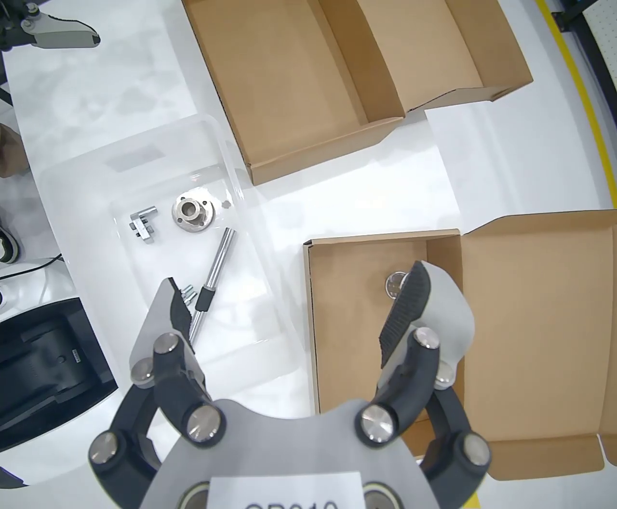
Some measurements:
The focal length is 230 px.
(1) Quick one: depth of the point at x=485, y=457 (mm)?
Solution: 60 mm
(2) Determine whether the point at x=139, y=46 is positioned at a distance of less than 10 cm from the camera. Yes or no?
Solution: No
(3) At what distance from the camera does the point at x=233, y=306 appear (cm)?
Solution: 34.2 cm
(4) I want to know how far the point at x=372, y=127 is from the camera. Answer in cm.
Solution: 29.4 cm
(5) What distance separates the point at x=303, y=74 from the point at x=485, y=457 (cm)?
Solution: 44.5 cm
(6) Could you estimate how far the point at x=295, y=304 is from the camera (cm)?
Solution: 35.3 cm
